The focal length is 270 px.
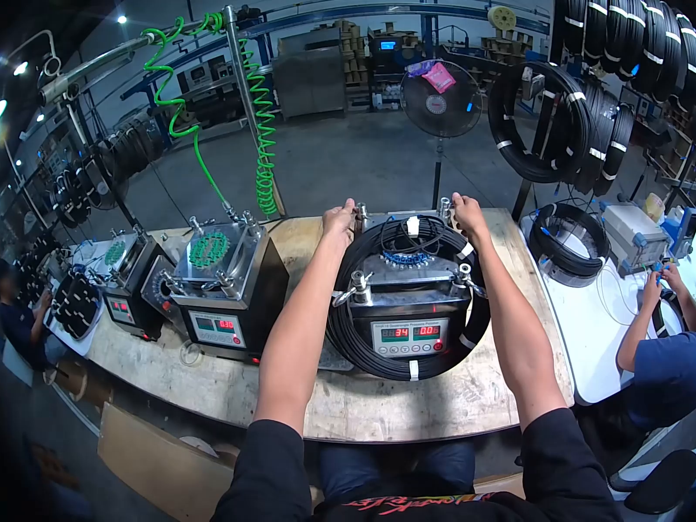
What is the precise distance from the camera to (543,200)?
1903 millimetres

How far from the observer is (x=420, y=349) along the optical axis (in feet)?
1.657

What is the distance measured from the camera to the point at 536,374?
26.1 centimetres

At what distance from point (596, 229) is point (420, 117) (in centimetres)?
108.5

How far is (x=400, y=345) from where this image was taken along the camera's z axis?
0.508 metres

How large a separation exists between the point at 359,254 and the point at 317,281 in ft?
0.291

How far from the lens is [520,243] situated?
0.757 metres

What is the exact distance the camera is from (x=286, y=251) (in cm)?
90.8

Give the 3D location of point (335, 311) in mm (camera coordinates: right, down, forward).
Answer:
(-22, 90, 468)

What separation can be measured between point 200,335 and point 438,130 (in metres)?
1.456

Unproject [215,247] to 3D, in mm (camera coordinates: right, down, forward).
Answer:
(-305, -26, 559)

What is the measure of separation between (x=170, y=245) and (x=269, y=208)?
414mm

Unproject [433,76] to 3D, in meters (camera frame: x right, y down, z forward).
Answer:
(0.365, -0.814, 0.932)

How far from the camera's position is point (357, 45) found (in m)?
4.195

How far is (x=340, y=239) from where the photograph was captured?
1.559ft

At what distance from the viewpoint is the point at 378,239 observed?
44.2cm

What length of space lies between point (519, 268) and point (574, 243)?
331 mm
